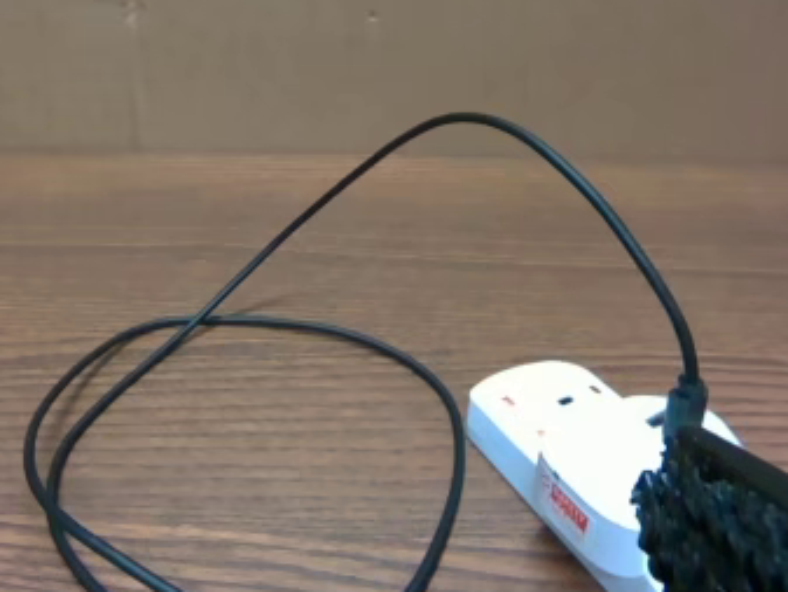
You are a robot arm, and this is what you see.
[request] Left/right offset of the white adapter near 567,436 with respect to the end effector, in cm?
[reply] Right: 9.9cm.
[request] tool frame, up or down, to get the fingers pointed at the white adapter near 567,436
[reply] Down.
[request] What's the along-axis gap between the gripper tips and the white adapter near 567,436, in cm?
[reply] 14.2cm.
